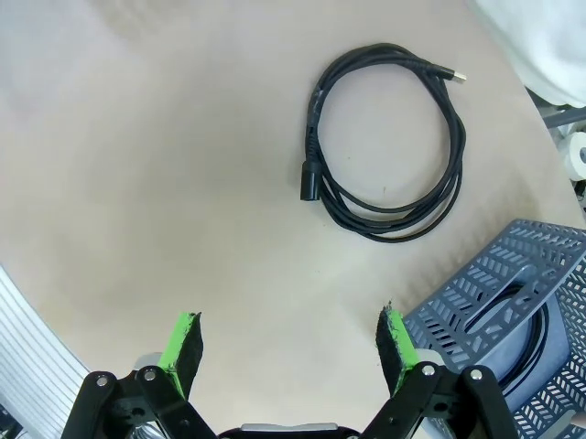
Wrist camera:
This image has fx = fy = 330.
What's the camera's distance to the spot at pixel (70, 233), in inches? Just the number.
11.5
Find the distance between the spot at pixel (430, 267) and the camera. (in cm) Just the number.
31.0
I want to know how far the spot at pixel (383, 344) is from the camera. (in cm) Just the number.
13.0
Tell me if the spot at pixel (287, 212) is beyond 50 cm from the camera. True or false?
False.
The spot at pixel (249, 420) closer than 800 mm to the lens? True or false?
True.
